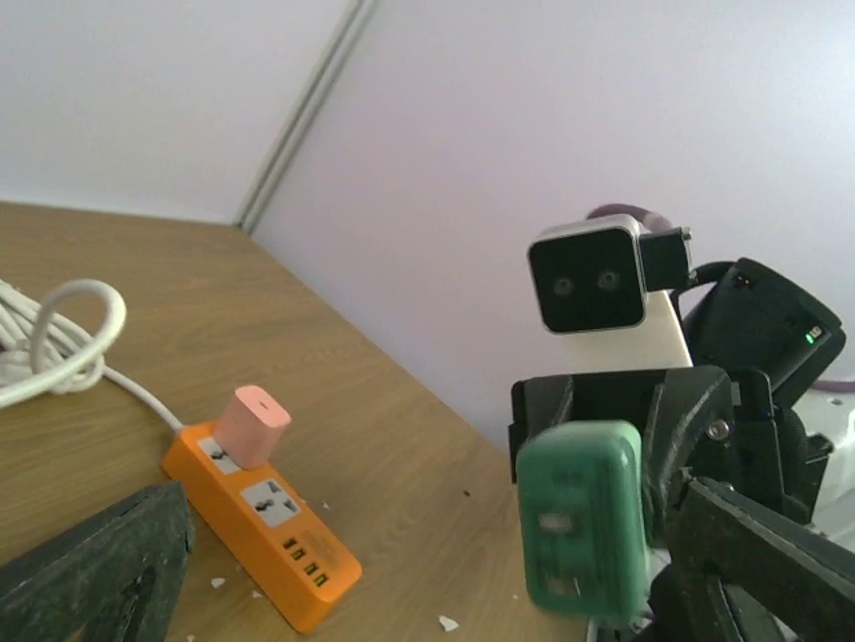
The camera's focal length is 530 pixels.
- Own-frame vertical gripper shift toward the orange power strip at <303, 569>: Down
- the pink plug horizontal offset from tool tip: 12.4 cm to the left
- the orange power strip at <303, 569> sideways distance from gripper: 7.8 cm to the left
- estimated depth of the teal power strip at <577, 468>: 12.0 cm
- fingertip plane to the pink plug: 22.6 cm
